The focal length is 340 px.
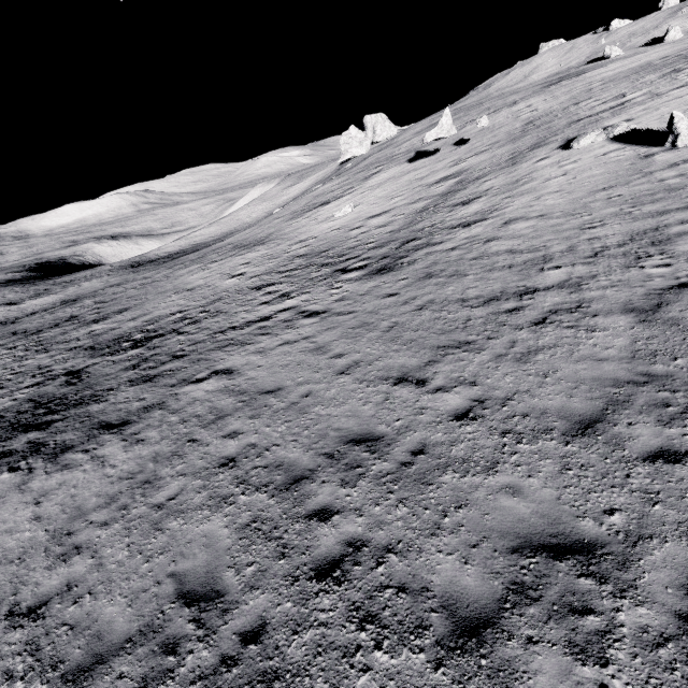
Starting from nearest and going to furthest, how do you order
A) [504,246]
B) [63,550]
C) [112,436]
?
[63,550]
[112,436]
[504,246]

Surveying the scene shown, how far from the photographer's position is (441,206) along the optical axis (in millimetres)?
21938

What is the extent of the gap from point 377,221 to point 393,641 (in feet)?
78.6

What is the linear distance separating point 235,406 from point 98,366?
1210 cm

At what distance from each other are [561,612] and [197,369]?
43.9 feet

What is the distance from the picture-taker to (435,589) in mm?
4887

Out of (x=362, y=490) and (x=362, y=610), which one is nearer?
(x=362, y=610)

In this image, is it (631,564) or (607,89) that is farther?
(607,89)

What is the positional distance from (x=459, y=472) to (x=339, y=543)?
2517 millimetres

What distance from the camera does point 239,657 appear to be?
4.89 m

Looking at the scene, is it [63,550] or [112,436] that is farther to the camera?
[112,436]

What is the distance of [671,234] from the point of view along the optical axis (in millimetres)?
10930

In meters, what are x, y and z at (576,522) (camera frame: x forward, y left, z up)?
(5.08, -3.44, -2.64)

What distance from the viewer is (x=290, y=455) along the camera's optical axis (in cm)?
819

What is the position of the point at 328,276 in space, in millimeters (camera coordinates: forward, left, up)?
(19062, 864, 3723)

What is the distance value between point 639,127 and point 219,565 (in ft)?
89.3

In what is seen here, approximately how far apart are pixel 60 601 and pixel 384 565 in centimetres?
628

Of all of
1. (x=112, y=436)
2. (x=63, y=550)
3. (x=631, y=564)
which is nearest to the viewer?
(x=631, y=564)

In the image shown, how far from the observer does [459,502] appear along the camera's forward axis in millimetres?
5906

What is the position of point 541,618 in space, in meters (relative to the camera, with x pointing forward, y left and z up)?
(4.27, -2.45, -3.41)

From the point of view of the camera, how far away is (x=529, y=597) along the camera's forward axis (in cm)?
449

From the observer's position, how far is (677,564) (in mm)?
4320

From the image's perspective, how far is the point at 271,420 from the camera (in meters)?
9.61
